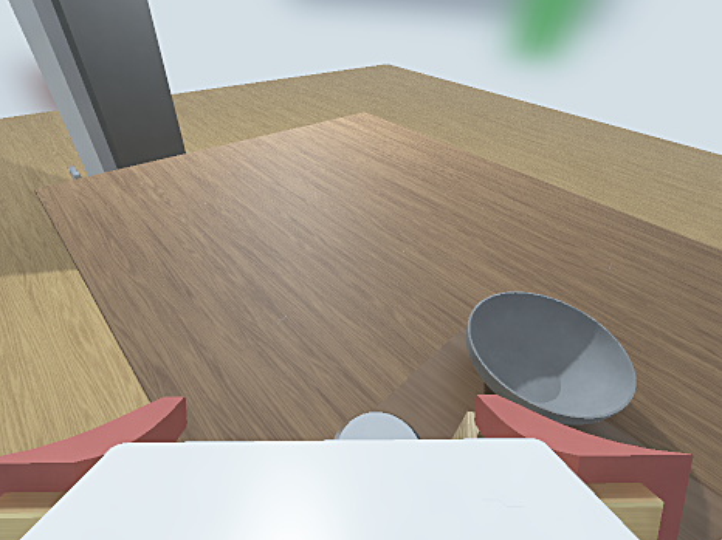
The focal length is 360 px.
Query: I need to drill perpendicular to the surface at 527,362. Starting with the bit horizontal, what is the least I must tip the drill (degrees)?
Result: 90
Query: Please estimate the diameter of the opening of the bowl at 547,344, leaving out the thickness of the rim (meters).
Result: 0.181
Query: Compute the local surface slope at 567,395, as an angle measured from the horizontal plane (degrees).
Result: 29
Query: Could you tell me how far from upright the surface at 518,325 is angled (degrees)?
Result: 50
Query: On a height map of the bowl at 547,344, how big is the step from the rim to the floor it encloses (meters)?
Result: 0.061
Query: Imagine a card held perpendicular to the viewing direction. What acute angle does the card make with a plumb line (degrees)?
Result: 39
